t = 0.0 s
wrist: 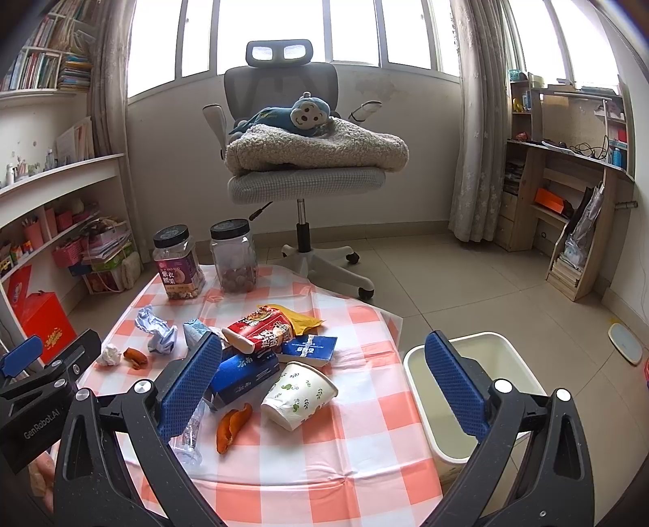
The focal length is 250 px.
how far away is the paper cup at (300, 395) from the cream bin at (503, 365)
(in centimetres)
38.1
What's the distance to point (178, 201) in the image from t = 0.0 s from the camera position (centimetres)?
125.7
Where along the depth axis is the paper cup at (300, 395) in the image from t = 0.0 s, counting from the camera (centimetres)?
27.7
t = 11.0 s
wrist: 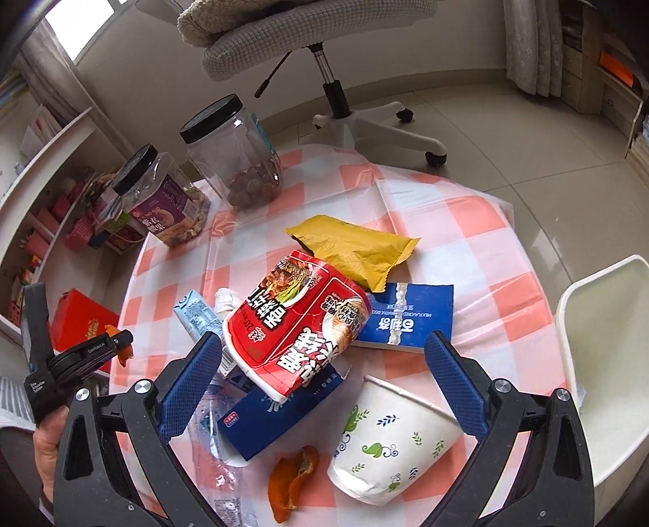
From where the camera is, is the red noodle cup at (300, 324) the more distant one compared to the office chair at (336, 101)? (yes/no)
No.
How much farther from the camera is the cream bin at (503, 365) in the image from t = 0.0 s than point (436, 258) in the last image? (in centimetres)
13.7
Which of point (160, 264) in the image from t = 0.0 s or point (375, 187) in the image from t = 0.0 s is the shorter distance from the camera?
point (160, 264) in the image from t = 0.0 s
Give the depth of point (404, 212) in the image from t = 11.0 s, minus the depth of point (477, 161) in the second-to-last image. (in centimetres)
-84.7
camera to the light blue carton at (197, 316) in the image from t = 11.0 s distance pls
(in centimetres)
21.5
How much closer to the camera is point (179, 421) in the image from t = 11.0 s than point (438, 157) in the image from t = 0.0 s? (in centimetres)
129.8
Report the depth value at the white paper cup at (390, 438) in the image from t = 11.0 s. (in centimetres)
12.2
